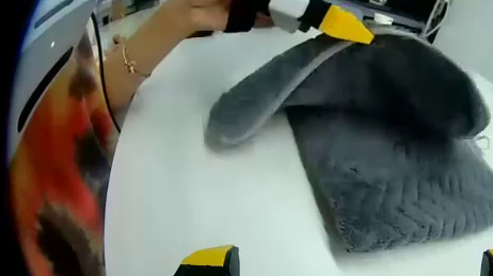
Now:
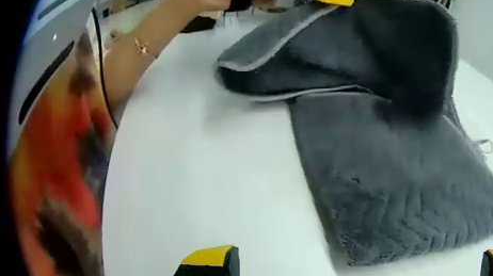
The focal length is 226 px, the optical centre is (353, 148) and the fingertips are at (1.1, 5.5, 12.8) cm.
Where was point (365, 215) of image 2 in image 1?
[363, 203]
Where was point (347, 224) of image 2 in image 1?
[345, 211]
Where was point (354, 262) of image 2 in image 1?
[352, 248]
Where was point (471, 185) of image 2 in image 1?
[468, 179]
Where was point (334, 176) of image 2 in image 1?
[332, 166]
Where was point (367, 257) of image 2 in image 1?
[365, 243]
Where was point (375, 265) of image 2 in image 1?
[373, 252]
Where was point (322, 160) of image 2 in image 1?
[321, 153]
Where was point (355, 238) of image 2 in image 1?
[353, 224]
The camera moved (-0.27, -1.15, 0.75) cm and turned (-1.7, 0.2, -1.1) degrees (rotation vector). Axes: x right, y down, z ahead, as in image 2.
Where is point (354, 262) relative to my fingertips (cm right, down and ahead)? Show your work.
Same point in image 1: (352, 248)
Lens distortion: too large to triangulate
Estimated depth ≈ 14.3 cm
Right of the camera ≈ 0.1 cm
Down from the camera ≈ 8.0 cm
Offset = (right, down, depth) - fingertips = (0.1, 8.0, 14.3) - (1.1, 5.5, 12.8) = (-1.0, 2.5, 1.5) cm
Between the fingers? no
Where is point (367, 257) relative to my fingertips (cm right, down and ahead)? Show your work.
Same point in image 1: (365, 243)
Lens distortion: too large to triangulate
Estimated depth ≈ 14.7 cm
Right of the camera ≈ 1.0 cm
Down from the camera ≈ 7.7 cm
Offset = (right, down, depth) - fingertips = (1.0, 7.7, 14.7) - (1.1, 5.5, 12.8) = (-0.1, 2.2, 1.9) cm
Between the fingers? no
